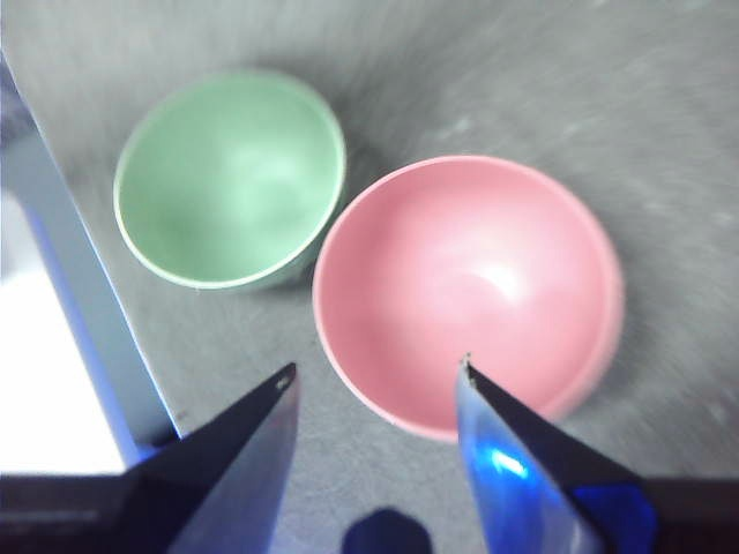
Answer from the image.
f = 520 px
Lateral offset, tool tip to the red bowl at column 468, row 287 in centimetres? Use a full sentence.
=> For the fingers to line up with the red bowl at column 468, row 287, the hand should shift 5.8 centimetres to the right.
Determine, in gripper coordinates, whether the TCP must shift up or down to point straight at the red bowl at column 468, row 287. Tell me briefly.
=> It's down in the gripper's frame.
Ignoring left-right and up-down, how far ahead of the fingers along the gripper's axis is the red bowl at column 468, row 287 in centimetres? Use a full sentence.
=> The axial distance from the jaws to the red bowl at column 468, row 287 is 19.5 centimetres.
